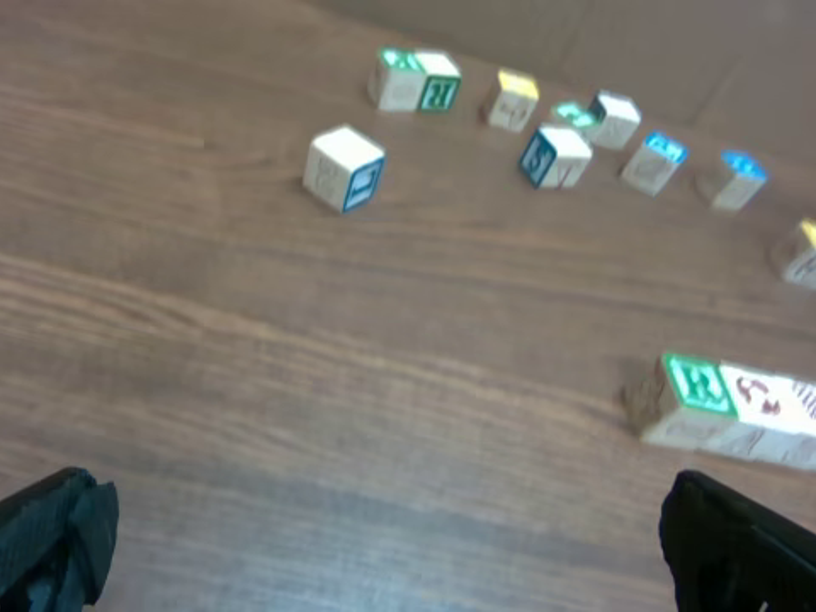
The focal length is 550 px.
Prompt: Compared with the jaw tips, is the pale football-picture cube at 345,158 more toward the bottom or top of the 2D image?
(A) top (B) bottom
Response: (A) top

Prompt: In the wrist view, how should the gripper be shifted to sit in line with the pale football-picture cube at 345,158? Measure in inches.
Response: 0.5 in to the left, then 0.6 in up

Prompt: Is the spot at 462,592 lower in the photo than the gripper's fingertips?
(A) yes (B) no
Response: (A) yes

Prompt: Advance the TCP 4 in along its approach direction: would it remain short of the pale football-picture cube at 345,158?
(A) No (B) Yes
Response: (B) Yes

